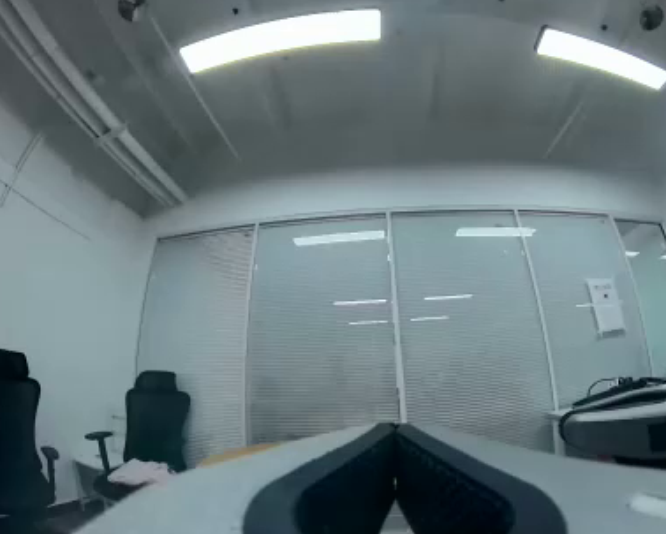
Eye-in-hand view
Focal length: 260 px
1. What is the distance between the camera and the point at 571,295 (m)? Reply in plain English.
Approximately 1.55 meters.
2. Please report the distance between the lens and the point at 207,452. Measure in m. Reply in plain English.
1.69 meters from the camera.
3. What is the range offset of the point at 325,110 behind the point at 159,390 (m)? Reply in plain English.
Just about 0.89 meters.
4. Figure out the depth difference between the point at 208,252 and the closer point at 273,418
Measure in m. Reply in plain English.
The point at 208,252 sits 0.66 meters further back.
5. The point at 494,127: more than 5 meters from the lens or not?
No.
